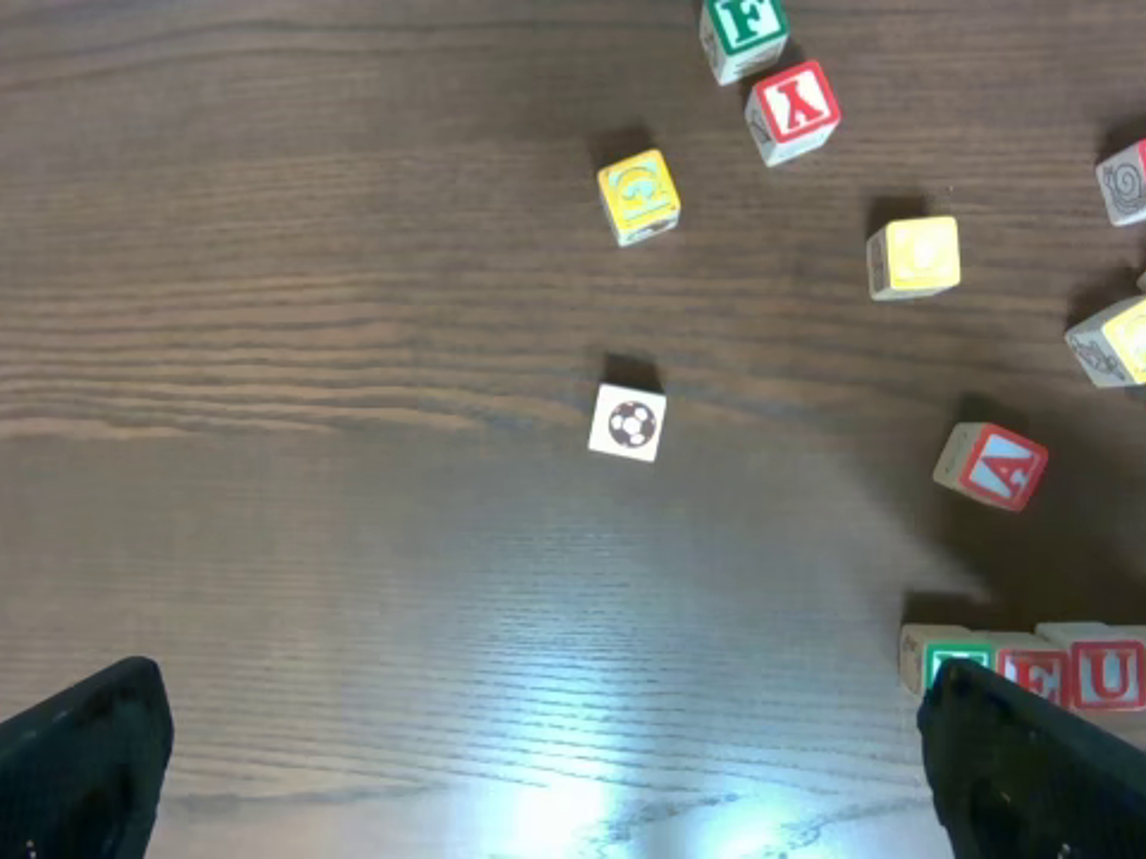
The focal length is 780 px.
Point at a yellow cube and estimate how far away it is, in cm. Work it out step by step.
Position in the image: (641, 199)
Edge pixels: (607, 210), (672, 185)
Size in the image = √((672 - 607)² + (210 - 185)²) = 70 px
True size ≈ 3.1 cm
Distance = focal length · true size / size in the image = 780 · 3.1 / 70 = 34.5 cm
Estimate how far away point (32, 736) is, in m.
0.076
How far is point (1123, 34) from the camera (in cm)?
35.5
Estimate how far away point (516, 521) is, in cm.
38.9
